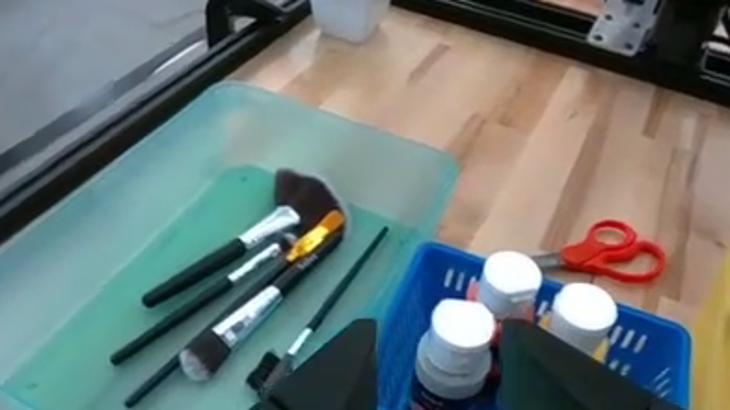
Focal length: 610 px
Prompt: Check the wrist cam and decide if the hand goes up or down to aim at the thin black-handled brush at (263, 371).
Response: I'd say down.

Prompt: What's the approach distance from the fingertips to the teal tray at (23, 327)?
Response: 20.2 centimetres from the fingertips.

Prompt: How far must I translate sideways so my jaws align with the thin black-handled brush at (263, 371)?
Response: Roughly 8.0 centimetres left.

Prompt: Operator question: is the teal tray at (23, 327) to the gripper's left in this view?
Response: Yes

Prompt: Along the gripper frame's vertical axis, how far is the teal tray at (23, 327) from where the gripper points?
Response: It's 10.7 centimetres down in the gripper's frame.

